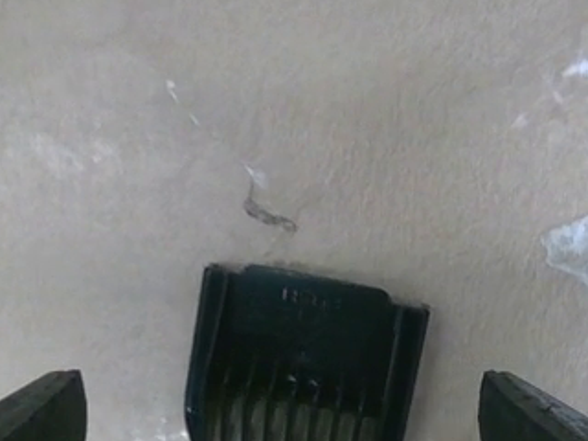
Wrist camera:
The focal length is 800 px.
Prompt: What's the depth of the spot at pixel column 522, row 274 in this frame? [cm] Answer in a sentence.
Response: The distance from the camera to the spot at pixel column 522, row 274 is 17.3 centimeters.

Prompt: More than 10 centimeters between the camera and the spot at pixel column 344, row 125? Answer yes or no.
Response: yes

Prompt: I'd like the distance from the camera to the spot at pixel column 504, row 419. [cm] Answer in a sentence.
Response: The spot at pixel column 504, row 419 appears at a camera distance of 13.2 centimeters.

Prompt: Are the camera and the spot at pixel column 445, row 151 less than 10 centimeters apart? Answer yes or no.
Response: no

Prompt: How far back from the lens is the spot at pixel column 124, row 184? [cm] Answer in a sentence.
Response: As far as I can tell, the spot at pixel column 124, row 184 is 18.3 centimeters from the camera.

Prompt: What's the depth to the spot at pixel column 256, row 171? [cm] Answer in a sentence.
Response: The distance between the lens and the spot at pixel column 256, row 171 is 17.8 centimeters.

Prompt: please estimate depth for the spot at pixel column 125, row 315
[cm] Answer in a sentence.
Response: The estimated depth of the spot at pixel column 125, row 315 from the camera is 18.5 centimeters.

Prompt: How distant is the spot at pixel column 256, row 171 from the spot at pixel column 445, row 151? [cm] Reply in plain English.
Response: Straight-line distance, the spot at pixel column 445, row 151 to the spot at pixel column 256, row 171: 4.2 centimeters.

